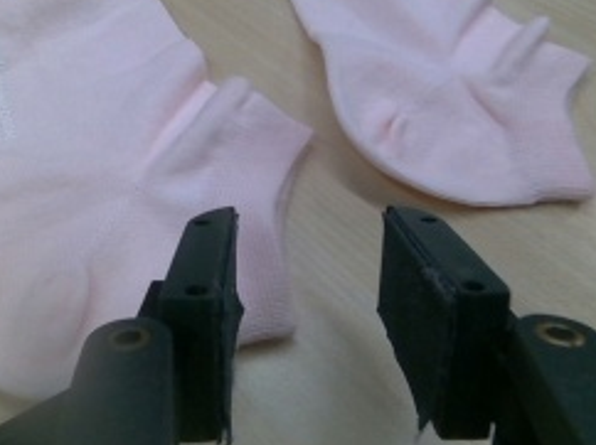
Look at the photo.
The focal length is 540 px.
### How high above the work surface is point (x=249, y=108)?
0.0 inches.

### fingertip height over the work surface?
0.8 inches.

